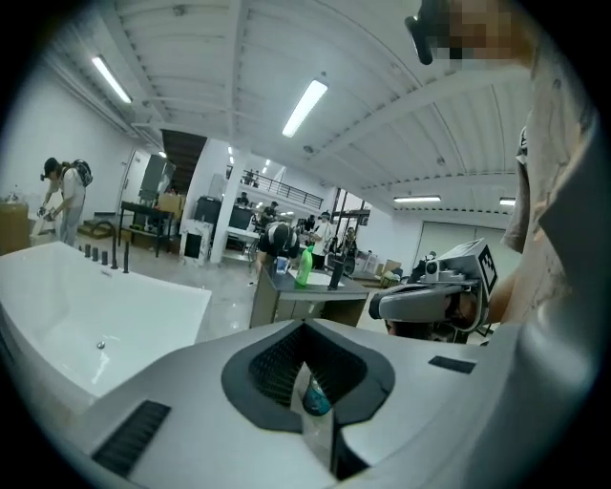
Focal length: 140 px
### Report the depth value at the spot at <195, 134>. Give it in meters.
I'd estimate 2.27 m.

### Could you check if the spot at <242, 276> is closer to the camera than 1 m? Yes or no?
No.

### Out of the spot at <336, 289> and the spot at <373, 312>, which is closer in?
Looks like the spot at <373, 312>.

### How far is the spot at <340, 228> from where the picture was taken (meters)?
Looks like 6.24 m.

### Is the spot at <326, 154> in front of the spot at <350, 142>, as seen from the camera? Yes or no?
No.

